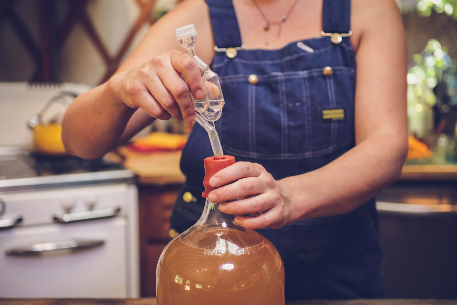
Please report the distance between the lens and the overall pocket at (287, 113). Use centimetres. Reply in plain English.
The z-distance from the camera to the overall pocket at (287, 113) is 94.9 centimetres.

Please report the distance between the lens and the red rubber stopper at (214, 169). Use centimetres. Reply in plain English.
The z-distance from the camera to the red rubber stopper at (214, 169) is 68.2 centimetres.

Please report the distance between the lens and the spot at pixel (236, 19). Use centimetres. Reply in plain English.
The z-distance from the camera to the spot at pixel (236, 19) is 93.8 centimetres.

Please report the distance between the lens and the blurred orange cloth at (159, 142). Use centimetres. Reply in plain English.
The z-distance from the camera to the blurred orange cloth at (159, 142) is 178.9 centimetres.

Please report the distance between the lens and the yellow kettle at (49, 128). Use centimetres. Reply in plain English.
The z-distance from the camera to the yellow kettle at (49, 128) is 157.3 centimetres.

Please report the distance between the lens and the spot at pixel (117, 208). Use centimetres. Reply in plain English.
The z-distance from the camera to the spot at pixel (117, 208) is 136.8 centimetres.

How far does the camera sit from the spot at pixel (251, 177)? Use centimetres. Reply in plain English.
In this image, the depth of the spot at pixel (251, 177) is roughly 68.4 centimetres.

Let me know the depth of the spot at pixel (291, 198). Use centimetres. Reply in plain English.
The spot at pixel (291, 198) appears at a camera distance of 73.3 centimetres.

